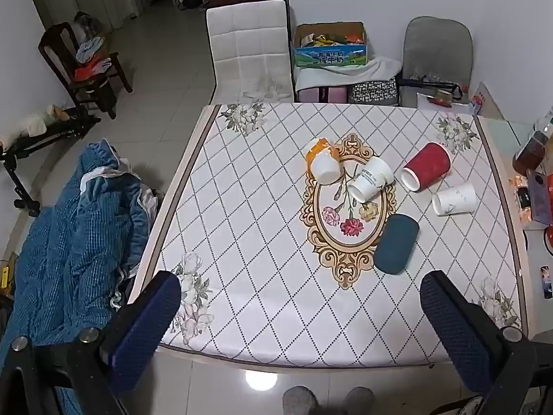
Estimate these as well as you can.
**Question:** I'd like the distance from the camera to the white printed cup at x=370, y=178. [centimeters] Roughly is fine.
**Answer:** 62

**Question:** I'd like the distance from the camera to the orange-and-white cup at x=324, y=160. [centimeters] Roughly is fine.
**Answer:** 65

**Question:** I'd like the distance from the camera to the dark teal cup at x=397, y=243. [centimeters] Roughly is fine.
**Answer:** 53

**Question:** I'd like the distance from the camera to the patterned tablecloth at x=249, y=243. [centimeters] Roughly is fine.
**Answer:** 61

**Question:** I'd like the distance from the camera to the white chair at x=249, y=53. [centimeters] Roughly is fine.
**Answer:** 136

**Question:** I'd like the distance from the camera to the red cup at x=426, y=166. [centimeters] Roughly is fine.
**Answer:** 63

